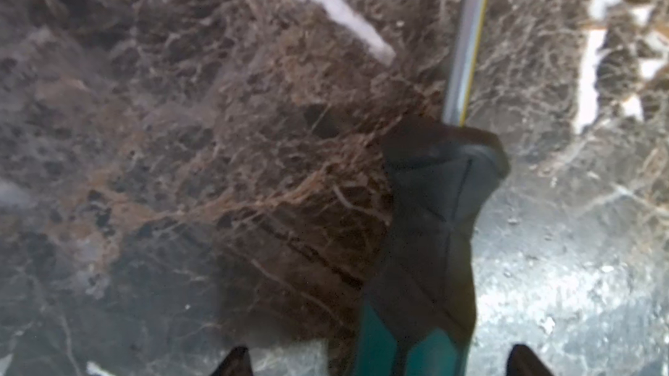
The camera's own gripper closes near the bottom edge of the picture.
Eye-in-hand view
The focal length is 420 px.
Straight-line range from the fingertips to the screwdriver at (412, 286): 24 mm.
